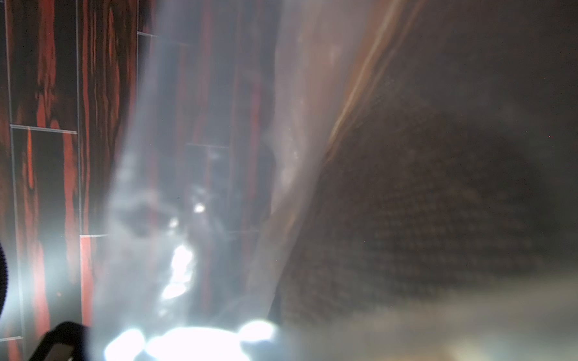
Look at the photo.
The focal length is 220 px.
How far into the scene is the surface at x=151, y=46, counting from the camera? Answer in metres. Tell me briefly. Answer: About 0.525 metres.
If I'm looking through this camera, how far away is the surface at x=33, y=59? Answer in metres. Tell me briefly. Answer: Somewhere near 0.456 metres.
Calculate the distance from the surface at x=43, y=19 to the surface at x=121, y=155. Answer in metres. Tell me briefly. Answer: Around 0.296 metres.
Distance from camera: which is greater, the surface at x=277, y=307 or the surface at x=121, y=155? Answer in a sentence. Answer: It would be the surface at x=121, y=155.
